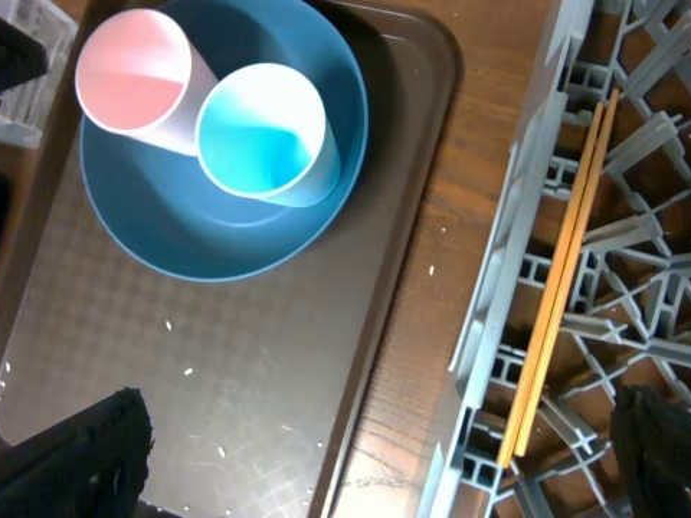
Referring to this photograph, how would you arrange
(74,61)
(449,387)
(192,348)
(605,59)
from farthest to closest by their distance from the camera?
(74,61) > (192,348) > (605,59) > (449,387)

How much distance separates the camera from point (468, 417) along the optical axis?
219 millimetres

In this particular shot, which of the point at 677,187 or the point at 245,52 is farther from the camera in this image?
the point at 245,52

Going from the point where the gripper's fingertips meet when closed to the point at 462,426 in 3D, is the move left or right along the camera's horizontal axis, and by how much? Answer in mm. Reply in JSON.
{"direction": "right", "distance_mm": 51}

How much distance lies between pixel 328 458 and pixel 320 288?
0.388 ft

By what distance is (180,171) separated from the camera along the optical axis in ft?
1.190

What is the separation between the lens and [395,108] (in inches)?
13.32

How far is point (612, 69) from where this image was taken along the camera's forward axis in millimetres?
290

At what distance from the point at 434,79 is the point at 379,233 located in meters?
0.119

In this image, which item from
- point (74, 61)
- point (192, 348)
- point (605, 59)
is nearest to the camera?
point (605, 59)

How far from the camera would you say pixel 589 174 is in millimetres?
238

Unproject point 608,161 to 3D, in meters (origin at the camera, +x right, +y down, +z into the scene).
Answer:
(0.165, -0.061, 0.284)

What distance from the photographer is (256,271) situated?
0.977ft

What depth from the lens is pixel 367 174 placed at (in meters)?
0.338

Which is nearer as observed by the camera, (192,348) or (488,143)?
(488,143)

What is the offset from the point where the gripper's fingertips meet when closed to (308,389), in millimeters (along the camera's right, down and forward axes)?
(-30, 58, 238)

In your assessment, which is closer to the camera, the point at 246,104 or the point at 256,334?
the point at 246,104

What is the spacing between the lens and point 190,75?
0.274 metres

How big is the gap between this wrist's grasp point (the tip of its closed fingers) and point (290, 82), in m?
0.221

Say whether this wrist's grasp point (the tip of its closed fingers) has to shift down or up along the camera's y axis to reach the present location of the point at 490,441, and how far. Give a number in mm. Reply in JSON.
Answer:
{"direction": "down", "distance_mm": 83}

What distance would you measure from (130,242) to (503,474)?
289 millimetres

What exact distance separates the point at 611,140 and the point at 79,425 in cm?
32.6

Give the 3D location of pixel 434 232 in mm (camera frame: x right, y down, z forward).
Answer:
(63, -19, 326)

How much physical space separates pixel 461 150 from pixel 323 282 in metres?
0.136

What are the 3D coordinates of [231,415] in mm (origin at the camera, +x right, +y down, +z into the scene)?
(-82, 113, 343)

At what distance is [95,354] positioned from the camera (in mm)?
369

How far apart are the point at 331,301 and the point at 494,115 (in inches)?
6.90
